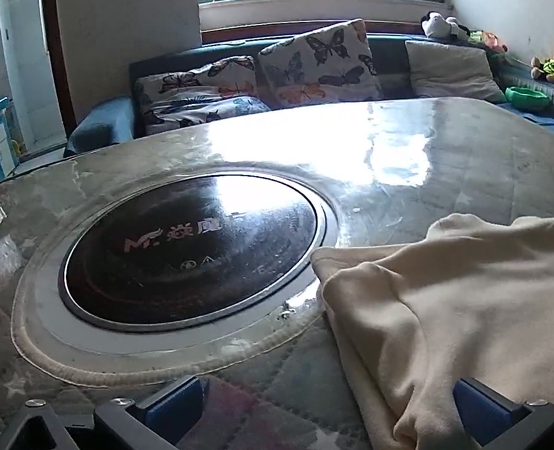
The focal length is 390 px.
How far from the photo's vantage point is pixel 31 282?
30.1 cm

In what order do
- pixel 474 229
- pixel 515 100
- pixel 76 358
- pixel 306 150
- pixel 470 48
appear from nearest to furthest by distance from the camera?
pixel 76 358 < pixel 474 229 < pixel 306 150 < pixel 515 100 < pixel 470 48

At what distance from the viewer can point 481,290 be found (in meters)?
0.200

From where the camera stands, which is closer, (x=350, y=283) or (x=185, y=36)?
(x=350, y=283)

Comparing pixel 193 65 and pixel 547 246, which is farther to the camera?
pixel 193 65

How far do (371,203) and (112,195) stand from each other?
29.4 centimetres

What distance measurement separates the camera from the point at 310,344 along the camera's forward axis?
0.684ft

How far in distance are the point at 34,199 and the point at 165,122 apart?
133.0cm

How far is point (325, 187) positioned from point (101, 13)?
6.855 ft

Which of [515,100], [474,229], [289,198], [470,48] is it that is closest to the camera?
[474,229]

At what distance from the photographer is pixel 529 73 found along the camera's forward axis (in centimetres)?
202.5

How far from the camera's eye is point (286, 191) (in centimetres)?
38.4

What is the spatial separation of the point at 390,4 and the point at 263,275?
316.9cm

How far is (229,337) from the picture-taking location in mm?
222

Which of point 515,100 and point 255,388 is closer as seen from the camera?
point 255,388

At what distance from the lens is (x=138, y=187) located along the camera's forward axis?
43.9 centimetres

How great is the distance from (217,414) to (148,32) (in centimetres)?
221.5

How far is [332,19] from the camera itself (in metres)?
2.670

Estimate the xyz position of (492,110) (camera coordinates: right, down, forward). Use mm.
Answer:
(402, -239, 648)

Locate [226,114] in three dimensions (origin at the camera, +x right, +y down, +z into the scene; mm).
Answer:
(-240, -515, 1752)

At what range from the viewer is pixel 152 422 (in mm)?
99

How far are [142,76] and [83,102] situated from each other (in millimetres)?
393

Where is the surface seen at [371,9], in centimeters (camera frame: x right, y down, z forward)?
(67.5, -174.5, 269.2)
